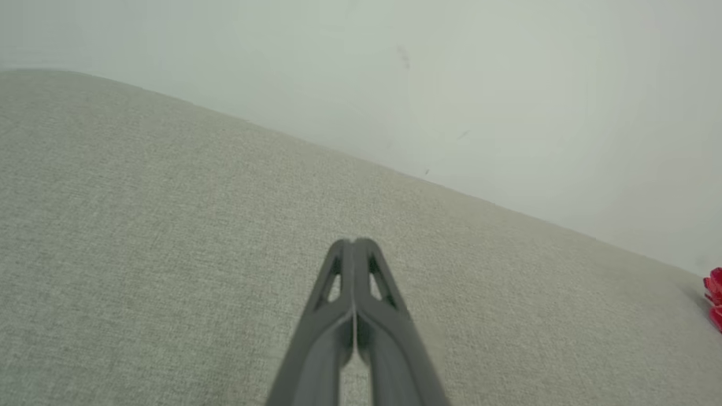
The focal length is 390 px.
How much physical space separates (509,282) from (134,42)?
2.044 feet

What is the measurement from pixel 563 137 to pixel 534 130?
0.06 metres

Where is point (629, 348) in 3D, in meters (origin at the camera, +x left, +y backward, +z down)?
(-0.206, -0.306, 0.112)

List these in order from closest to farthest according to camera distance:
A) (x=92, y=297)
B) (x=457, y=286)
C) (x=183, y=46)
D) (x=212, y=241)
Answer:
1. (x=92, y=297)
2. (x=212, y=241)
3. (x=457, y=286)
4. (x=183, y=46)

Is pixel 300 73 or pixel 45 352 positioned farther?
pixel 300 73

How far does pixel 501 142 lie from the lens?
71.4 cm

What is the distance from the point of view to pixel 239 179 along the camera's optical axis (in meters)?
0.29

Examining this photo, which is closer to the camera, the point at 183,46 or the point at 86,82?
the point at 86,82

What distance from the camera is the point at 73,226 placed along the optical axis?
8.09 inches

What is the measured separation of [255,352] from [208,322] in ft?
0.09

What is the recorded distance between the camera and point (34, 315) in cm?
16.2

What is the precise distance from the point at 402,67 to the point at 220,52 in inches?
11.43

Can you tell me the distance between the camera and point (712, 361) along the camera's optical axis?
0.35 meters

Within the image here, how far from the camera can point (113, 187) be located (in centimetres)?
24.1

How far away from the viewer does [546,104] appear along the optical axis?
67.7 centimetres

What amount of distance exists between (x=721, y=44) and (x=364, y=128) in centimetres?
61.3

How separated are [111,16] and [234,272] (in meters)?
0.56

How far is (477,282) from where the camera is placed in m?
0.29

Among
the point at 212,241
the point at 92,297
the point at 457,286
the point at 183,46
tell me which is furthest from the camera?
the point at 183,46

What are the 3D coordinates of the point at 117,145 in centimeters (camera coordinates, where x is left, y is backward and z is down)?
(18.4, -28.0, -4.4)

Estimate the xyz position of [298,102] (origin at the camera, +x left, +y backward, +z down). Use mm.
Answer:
(106, -643, -170)

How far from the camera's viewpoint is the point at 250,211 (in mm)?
266

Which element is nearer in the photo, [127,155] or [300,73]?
[127,155]
